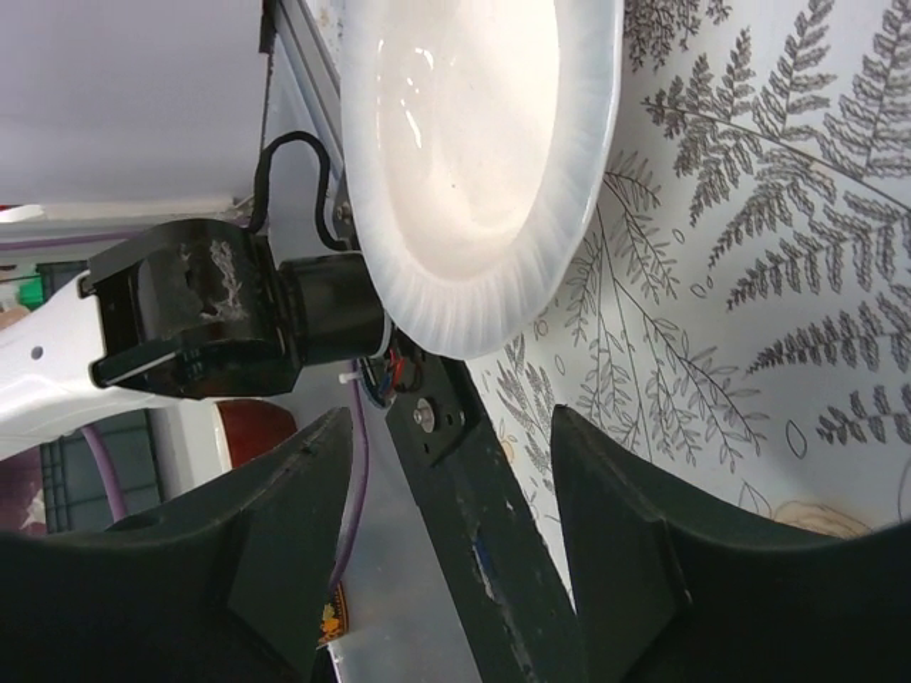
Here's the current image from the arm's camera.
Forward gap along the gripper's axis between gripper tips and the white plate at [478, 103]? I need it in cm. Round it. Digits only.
14
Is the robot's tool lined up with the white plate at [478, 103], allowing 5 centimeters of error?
Yes.
